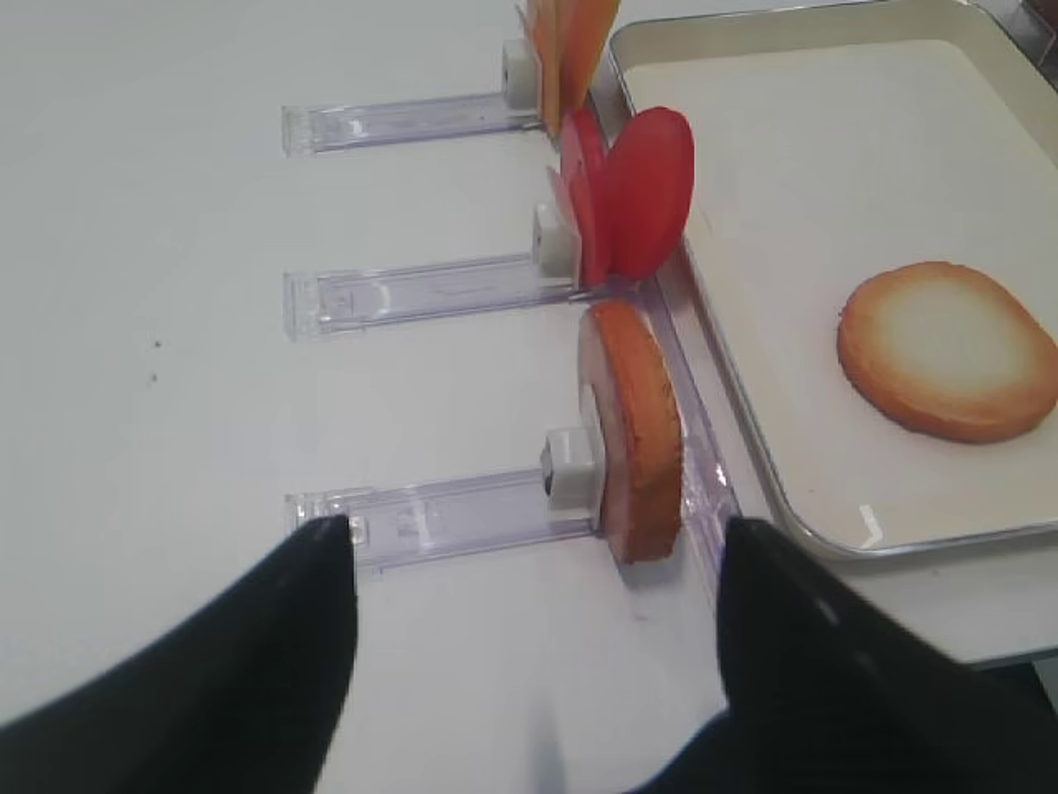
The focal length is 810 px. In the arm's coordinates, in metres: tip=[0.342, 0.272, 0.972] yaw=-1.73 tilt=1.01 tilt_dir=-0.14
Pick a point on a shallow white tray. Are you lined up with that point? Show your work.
Shallow white tray: at (876, 136)
Spot straight below the gripper: (550, 786)
Gap right in the image ≈ 0.204 m
Gap up in the image ≈ 0.345 m
Image right, in the arm's axes = (cos(yaw), sin(yaw)) = (cos(-1.73), sin(-1.73)) = (-0.159, -0.987)
Image up, in the arm's axes = (-sin(yaw), cos(yaw)) = (0.987, -0.159)
Move = gap right * image right + gap up * image up = 0.204 * (-0.159, -0.987) + 0.345 * (0.987, -0.159) = (0.308, -0.256) m
Goal = tip + move = (0.342, 0.272) + (0.308, -0.256) = (0.650, 0.016) m
Length of the move = sqrt(0.308^2 + (-0.256)^2) = 0.400 m
Lined up (within 0.02 m)? 0.400 >= 0.02, so no
